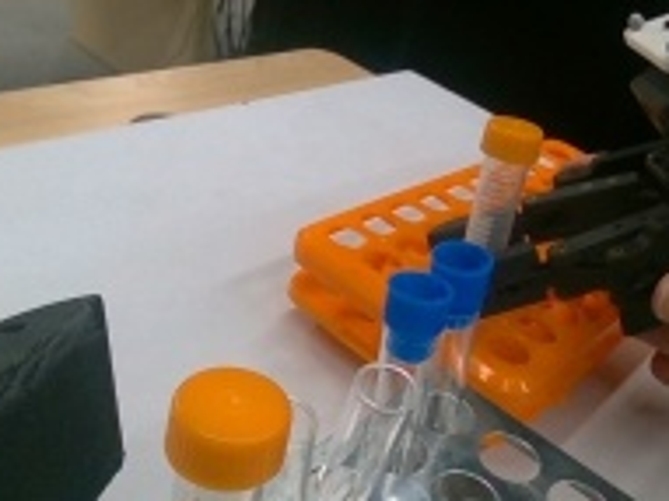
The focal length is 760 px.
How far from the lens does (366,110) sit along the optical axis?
1.940 feet

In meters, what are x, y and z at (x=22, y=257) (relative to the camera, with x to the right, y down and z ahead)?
(-0.141, 0.004, 0.360)

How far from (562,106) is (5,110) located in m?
0.96

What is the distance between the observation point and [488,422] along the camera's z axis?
219mm

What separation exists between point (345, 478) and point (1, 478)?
133 mm

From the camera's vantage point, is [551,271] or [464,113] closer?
[551,271]

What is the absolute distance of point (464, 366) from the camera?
8.32 inches

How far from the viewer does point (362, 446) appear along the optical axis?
0.20 m

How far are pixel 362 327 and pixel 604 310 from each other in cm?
11.0

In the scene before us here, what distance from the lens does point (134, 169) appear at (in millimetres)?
447

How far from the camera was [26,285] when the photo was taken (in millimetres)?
343

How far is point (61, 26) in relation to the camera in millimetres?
2334

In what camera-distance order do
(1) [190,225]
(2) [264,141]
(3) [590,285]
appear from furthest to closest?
(2) [264,141] → (1) [190,225] → (3) [590,285]

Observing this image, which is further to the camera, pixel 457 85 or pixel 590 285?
pixel 457 85

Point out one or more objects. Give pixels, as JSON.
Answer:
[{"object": "empty clear tubes", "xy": [369, 429]}]

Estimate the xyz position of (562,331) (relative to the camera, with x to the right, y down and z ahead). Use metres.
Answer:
(0.096, 0.034, 0.312)

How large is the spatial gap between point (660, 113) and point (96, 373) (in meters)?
0.23

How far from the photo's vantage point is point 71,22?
7.462ft
